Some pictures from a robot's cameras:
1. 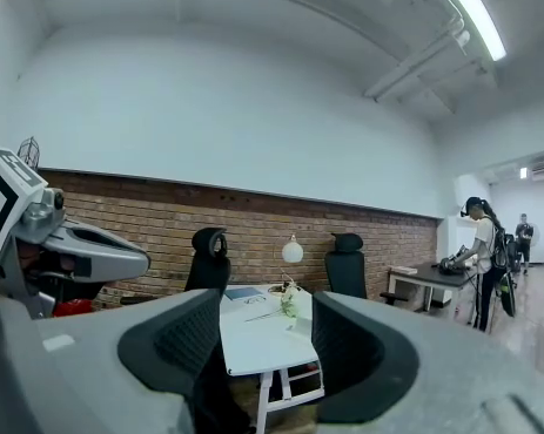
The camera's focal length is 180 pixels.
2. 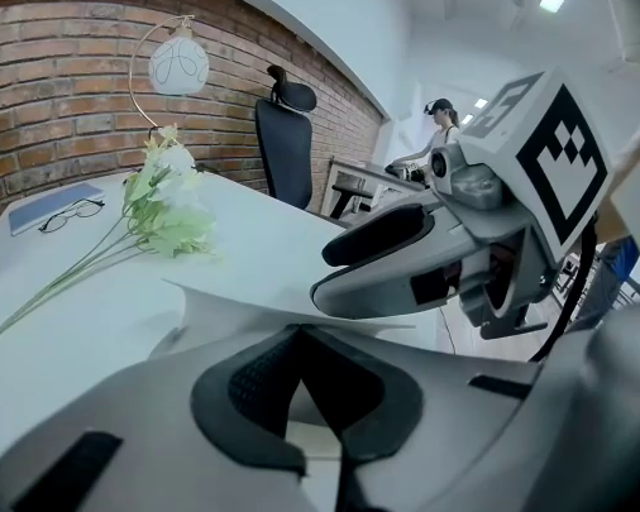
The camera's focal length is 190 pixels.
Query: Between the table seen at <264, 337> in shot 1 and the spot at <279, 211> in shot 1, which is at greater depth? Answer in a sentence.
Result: The spot at <279, 211> in shot 1 is farther.
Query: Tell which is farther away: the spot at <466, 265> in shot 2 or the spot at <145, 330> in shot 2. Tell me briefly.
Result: the spot at <145, 330> in shot 2
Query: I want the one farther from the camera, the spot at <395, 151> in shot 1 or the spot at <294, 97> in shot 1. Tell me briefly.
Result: Farther: the spot at <395, 151> in shot 1
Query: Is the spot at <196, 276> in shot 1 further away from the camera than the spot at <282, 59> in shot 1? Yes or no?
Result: no
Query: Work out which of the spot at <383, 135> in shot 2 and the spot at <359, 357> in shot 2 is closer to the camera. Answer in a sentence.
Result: The spot at <359, 357> in shot 2 is closest.
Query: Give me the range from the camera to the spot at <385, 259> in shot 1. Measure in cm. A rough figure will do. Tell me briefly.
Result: Looks like 178 cm.
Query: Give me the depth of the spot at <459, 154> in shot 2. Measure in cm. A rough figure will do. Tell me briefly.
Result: Approximately 10 cm.
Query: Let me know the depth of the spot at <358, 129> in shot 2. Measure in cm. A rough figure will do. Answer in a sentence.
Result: The depth is 171 cm.
